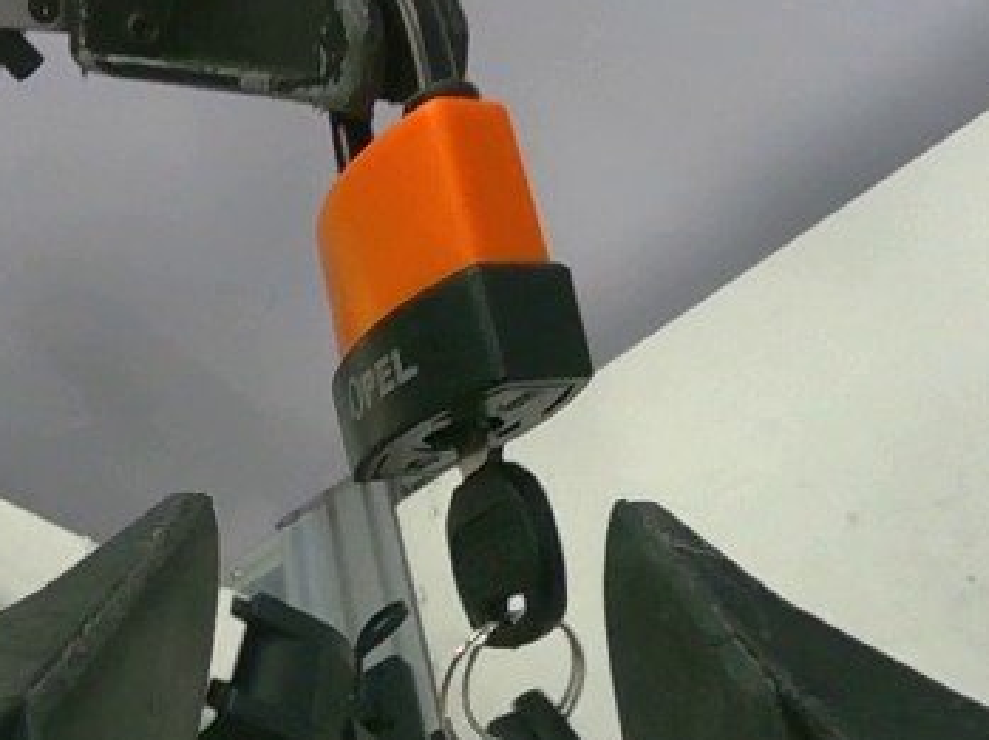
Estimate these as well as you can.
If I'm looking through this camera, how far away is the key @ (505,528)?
About 15.9 cm.
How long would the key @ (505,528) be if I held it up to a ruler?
About 2.4 cm.
